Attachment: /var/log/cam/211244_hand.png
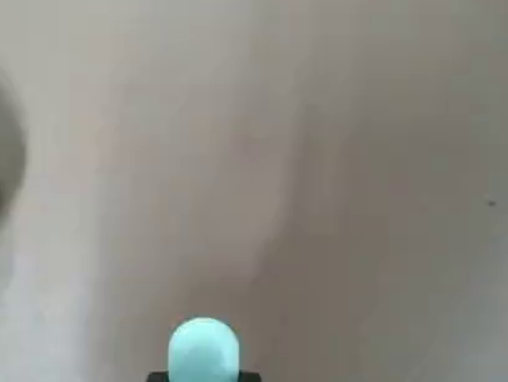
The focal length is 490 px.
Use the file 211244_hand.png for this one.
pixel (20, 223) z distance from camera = 271 mm
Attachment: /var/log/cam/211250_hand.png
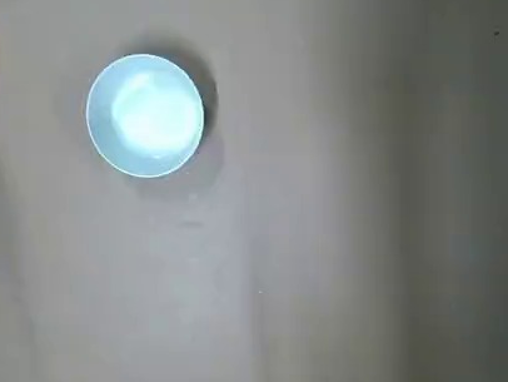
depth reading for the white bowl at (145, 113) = 525 mm
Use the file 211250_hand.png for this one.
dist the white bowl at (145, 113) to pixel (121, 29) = 88 mm
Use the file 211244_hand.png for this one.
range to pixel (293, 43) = 295 mm
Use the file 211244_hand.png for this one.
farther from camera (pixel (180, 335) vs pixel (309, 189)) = pixel (309, 189)
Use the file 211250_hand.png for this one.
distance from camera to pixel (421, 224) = 534 mm
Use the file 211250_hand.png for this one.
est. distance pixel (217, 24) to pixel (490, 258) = 382 mm
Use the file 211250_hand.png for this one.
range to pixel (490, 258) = 536 mm
